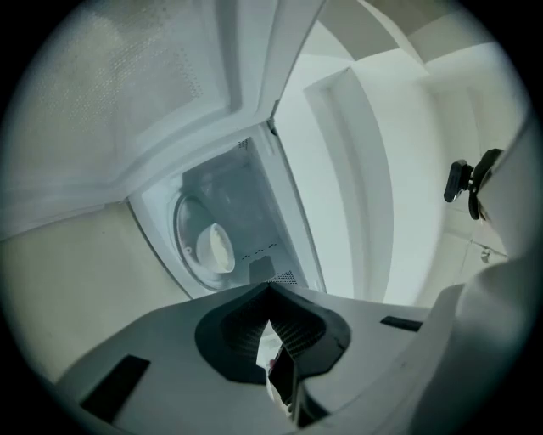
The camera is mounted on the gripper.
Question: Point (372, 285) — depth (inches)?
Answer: Looks like 29.4 inches.

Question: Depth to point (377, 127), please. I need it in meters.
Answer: Its depth is about 0.329 meters.

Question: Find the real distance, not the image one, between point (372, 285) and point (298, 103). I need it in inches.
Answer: About 47.5 inches apart.

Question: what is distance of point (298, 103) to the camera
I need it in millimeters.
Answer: Somewhere near 397 millimeters.

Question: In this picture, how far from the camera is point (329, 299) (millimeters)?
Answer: Somewhere near 69 millimeters.

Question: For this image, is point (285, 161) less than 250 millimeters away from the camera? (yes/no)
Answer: Yes

